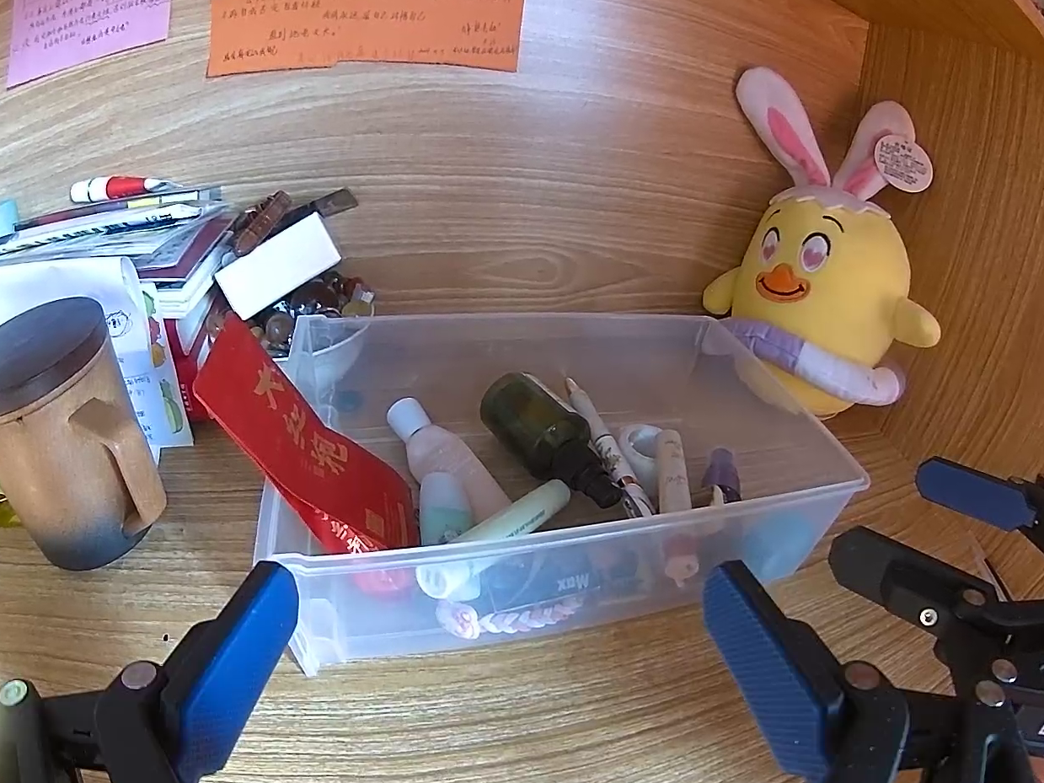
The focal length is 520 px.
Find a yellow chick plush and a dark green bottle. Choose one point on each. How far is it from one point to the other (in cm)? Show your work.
Yellow chick plush: at (817, 297), depth ~ 29.6 cm
Dark green bottle: at (545, 435), depth ~ 25.5 cm
Difference in the image plane ~ 21.3 cm
Depth difference = 29.6 - 25.5 = 4.1 cm
Total distance = sqrt(difference in the image plane**2 + depth difference**2) = sqrt(21.3**2 + 4.1**2) = 21.7 cm
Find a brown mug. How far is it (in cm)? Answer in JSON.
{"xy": [72, 503], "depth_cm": 16.9}
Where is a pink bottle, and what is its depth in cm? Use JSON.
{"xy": [433, 450], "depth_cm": 26.7}
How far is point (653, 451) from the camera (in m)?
0.28
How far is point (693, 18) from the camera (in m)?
0.28
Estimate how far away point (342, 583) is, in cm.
14.8
